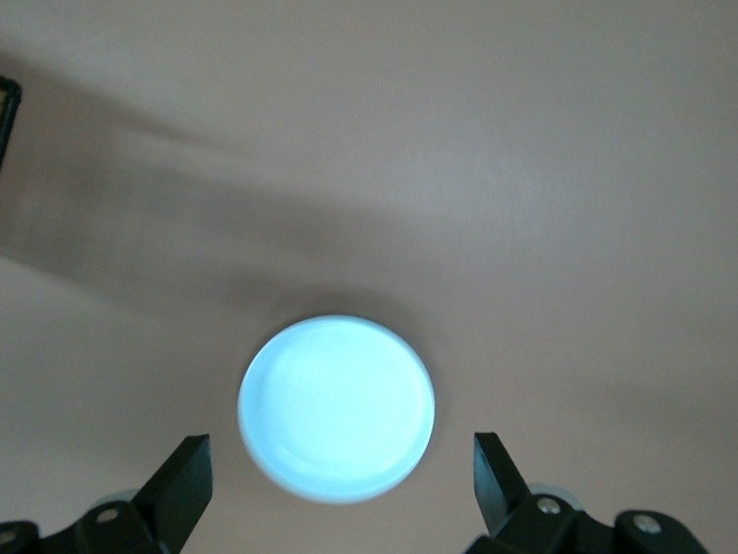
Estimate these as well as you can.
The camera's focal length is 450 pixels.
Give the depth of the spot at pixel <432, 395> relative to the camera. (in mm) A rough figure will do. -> About 431 millimeters
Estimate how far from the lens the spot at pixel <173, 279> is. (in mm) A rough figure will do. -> About 422 millimeters
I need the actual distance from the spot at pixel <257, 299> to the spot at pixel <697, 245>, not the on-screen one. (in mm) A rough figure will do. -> About 408 millimeters
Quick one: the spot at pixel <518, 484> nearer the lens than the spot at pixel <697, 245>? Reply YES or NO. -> YES
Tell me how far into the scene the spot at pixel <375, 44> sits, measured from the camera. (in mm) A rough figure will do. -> About 382 millimeters
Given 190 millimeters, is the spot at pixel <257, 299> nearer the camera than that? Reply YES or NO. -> NO
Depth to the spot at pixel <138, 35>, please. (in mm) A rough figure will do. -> About 385 millimeters
